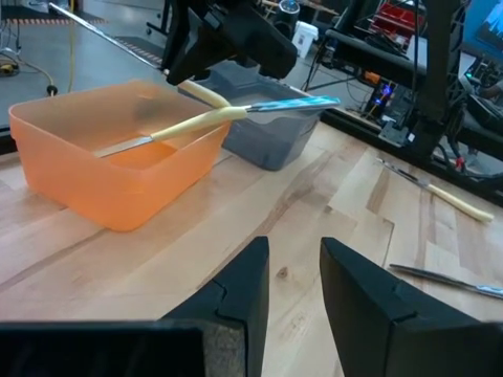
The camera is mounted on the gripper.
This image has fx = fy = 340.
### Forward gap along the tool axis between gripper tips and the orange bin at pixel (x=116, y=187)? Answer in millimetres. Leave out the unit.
141

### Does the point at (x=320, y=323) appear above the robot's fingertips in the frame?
no

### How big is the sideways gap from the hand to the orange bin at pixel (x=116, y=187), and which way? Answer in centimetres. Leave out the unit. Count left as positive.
12.1

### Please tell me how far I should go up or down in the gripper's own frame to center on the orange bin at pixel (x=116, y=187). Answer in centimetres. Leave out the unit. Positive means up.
-2.8

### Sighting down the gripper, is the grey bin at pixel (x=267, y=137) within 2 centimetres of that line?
no

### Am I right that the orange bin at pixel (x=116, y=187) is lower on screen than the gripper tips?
no

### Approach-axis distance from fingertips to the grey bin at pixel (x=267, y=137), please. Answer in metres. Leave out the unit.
0.344

